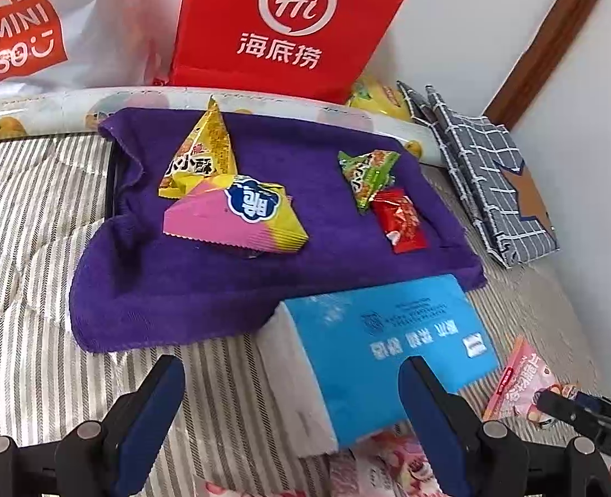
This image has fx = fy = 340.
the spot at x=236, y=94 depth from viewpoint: 12.9 in
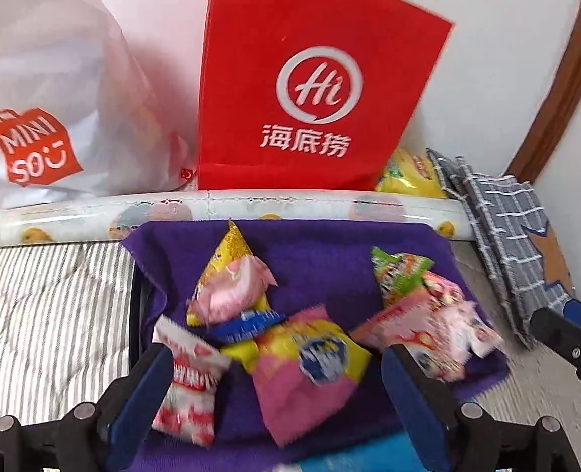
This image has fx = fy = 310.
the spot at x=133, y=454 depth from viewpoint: 2.4 in
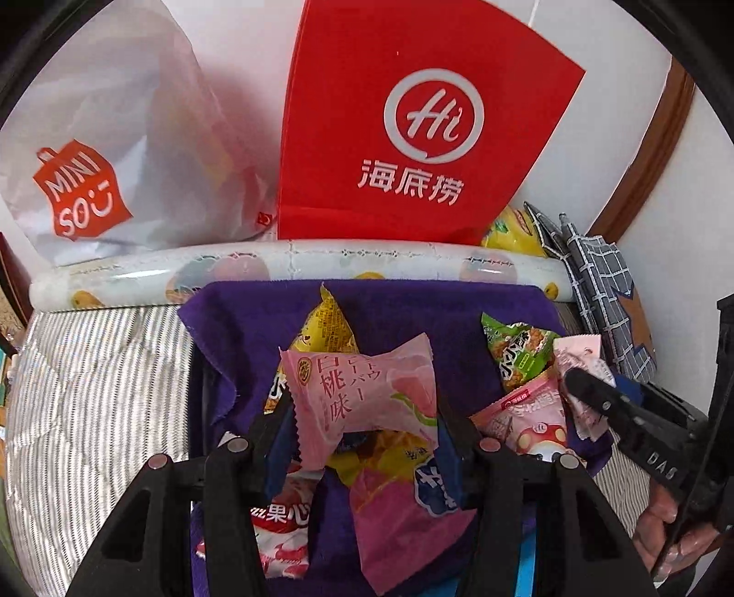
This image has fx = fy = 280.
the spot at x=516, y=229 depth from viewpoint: 13.0 in
